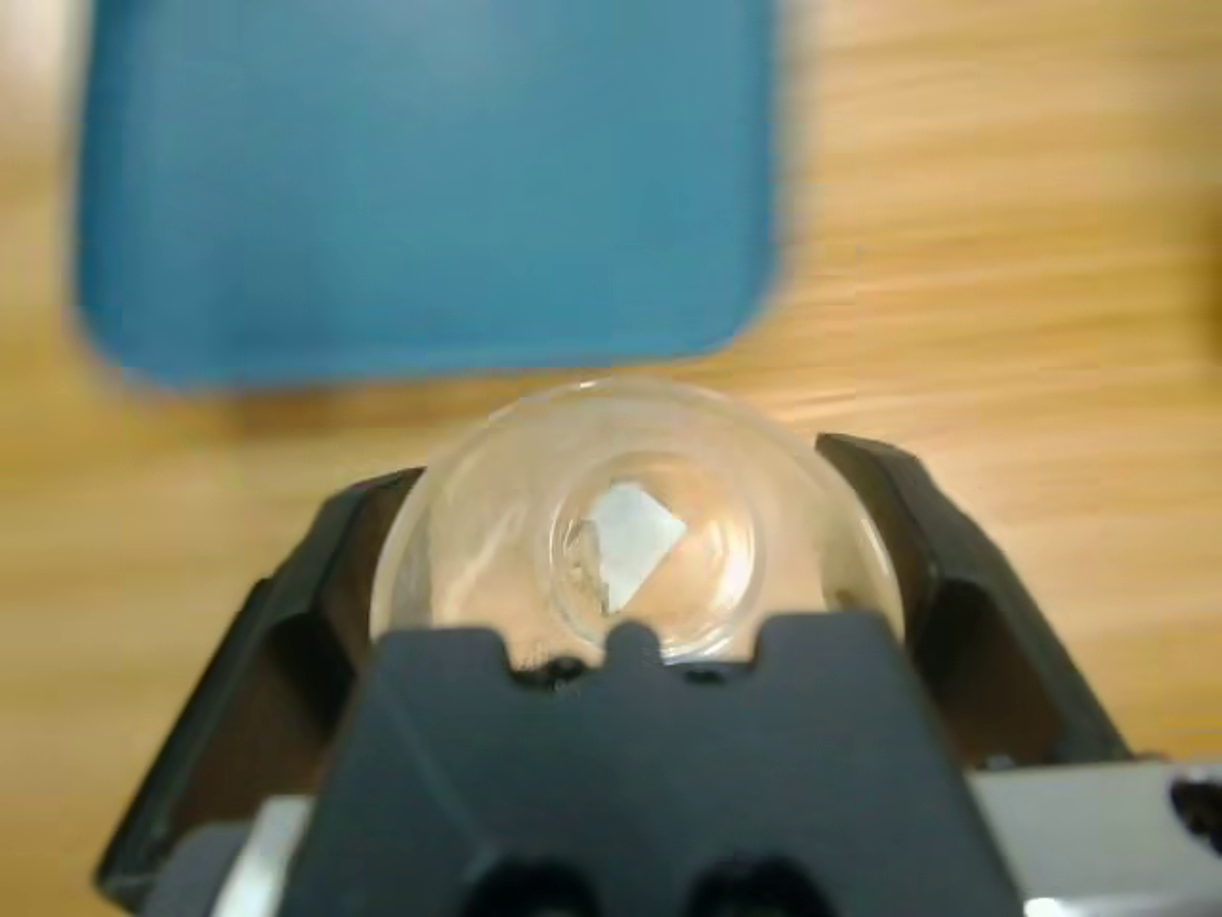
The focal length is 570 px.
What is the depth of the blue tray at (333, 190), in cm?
20.3
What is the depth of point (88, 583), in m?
0.206
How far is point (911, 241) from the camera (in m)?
0.195
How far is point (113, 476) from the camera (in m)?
0.204
